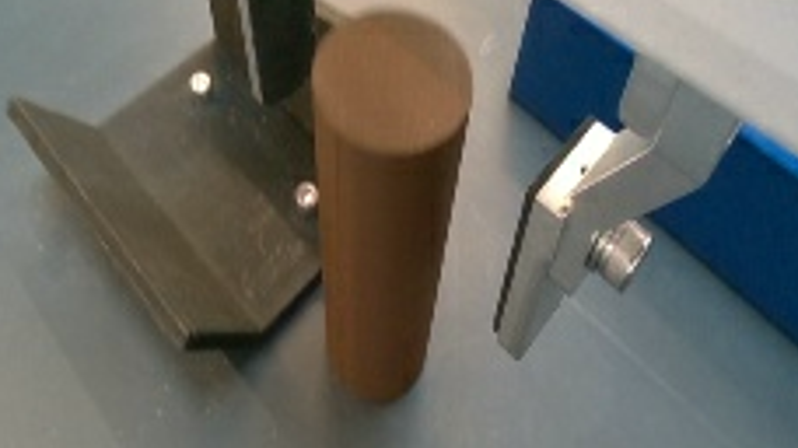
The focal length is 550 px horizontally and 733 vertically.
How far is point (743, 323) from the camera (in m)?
0.224
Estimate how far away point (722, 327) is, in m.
0.223
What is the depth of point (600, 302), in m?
0.227
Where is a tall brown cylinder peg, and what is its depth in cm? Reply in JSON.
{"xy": [390, 92], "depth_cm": 13.1}
